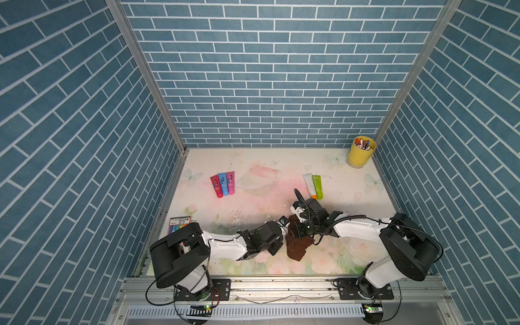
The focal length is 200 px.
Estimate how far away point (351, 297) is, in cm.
73.9
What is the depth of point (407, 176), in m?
0.966
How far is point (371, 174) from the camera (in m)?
1.120
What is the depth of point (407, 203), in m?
0.974
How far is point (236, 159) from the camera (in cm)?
118.4
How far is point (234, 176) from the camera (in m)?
1.095
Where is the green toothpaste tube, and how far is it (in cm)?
(317, 179), 107.8 cm
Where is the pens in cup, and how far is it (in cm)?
(364, 144), 109.4 cm
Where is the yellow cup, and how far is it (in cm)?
(362, 147), 109.5 cm
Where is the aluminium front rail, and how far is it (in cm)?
(270, 291), 76.9 cm
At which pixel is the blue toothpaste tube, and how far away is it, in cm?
(222, 176), 108.0 cm
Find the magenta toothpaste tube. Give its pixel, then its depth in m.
(230, 175), 1.081 m
